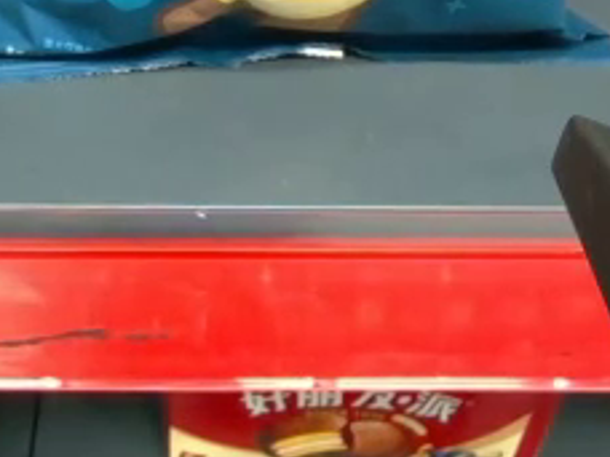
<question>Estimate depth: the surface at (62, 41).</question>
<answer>About 10.7in.</answer>
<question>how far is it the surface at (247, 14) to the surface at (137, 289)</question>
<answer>About 4.0in.</answer>
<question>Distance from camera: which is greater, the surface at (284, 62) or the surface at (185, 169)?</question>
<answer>The surface at (284, 62).</answer>
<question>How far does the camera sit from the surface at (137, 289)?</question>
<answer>About 9.2in.</answer>
